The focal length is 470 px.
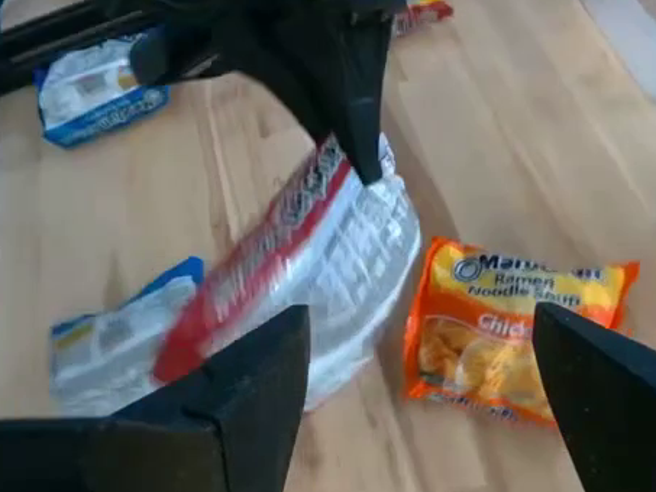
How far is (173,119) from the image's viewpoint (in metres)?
0.472

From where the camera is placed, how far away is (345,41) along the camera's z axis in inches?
7.43

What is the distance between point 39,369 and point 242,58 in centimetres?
33.5

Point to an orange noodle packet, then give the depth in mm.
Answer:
(519, 329), 270 mm

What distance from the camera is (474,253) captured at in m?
0.312

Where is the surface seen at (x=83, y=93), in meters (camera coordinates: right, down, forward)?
(-0.227, -0.143, 0.464)

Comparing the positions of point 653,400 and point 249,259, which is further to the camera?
point 249,259

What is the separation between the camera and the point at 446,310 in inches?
11.77

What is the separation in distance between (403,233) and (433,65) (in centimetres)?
25.9

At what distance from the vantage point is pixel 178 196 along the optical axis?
17.16 inches

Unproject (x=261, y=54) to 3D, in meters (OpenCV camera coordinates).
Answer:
(-0.027, -0.080, 0.198)

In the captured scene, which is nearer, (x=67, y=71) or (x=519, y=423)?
(x=519, y=423)

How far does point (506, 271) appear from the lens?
0.296 meters

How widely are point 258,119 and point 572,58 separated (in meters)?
0.285

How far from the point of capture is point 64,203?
0.468 m

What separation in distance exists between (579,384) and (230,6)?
0.188 metres

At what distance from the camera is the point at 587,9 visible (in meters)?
0.395

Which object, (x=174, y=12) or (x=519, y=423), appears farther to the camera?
(x=519, y=423)
